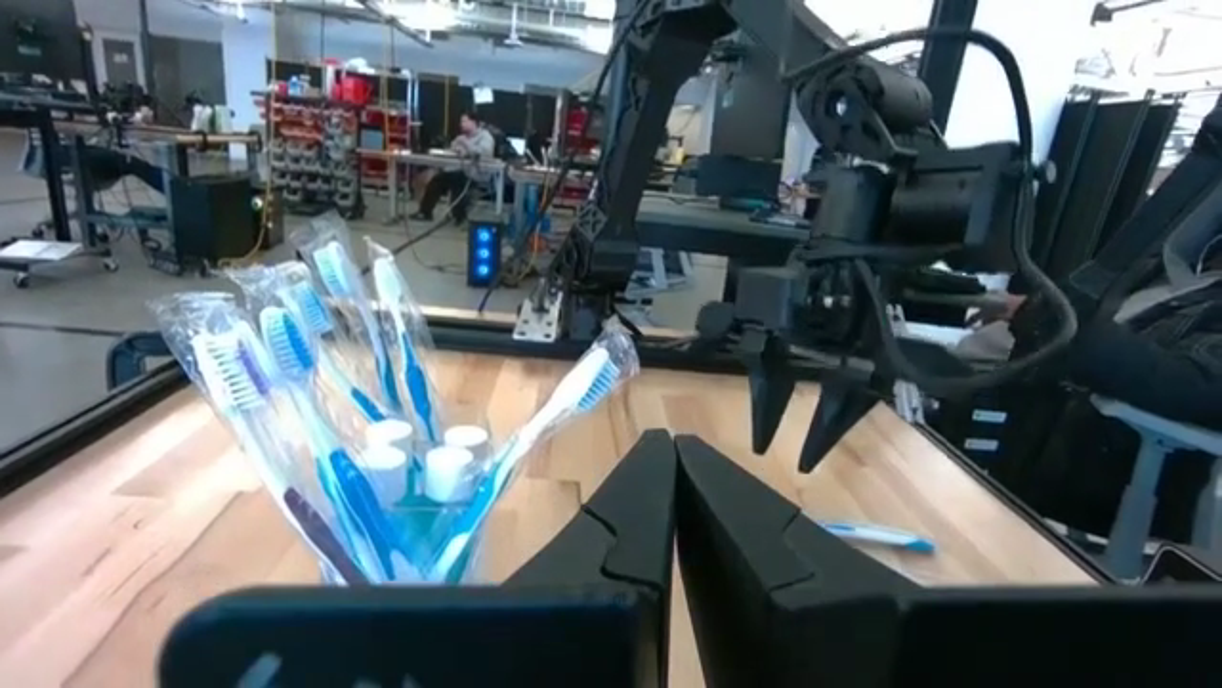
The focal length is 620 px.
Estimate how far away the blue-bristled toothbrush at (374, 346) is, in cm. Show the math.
Physical size: about 9.9 cm
Edges: (324, 247), (402, 402)
Size in pixels = sqrt((402 - 324)^2 + (402 - 247)^2) = 174 px
Depth = focal length * physical size / size in pixels = 620 * 9.9 / 174 = 35.3 cm
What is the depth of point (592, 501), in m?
0.078
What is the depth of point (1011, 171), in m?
0.357
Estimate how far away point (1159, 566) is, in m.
0.398
